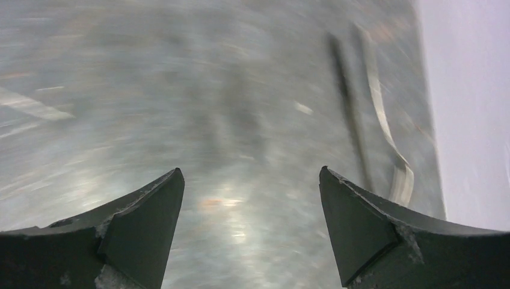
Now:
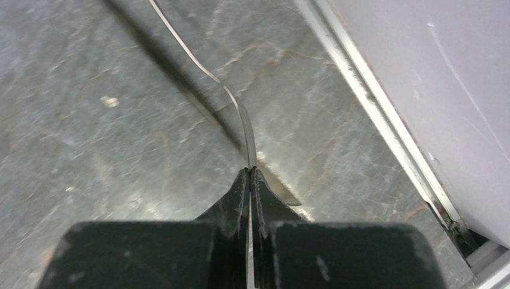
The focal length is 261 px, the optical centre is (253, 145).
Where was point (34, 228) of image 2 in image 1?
[208, 175]
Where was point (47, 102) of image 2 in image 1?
[265, 89]
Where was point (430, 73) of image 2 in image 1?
[491, 174]
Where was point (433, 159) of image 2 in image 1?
hidden
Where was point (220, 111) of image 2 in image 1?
[364, 144]
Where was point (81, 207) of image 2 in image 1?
[248, 173]
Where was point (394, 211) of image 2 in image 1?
hidden
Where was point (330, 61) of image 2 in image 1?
[434, 141]
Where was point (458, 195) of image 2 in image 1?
hidden
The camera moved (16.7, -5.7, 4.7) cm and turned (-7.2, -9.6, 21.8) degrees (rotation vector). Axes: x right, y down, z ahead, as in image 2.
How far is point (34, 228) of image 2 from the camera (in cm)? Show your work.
Match in image 1: (208, 175)
Lens distortion: small
With the camera's turn undone = (208, 175) rotated by (7.2, 9.6, -21.8) degrees = (259, 149)
Shift in x = 259 - 34 = 225 px
Pixels from centre = 259 - 253 = 6 px
Depth = (focal length * move right - pixels from centre * move ahead) / shift = (261 * 16.7 - 6 * 4.7) / 225 = (4358.7 - 28.2) / 225 = 4330.5 / 225 = 19.2 cm
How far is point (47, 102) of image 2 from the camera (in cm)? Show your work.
Match in image 1: (265, 89)
Lens distortion: small
With the camera's turn undone = (265, 89) rotated by (7.2, 9.6, -21.8) degrees = (280, 44)
Shift in x = 280 - 47 = 233 px
Pixels from centre = 280 - 253 = 27 px
Depth = (focal length * move right - pixels from centre * move ahead) / shift = (261 * 16.7 - 27 * 4.7) / 233 = (4358.7 - 126.9) / 233 = 4231.8 / 233 = 18.2 cm
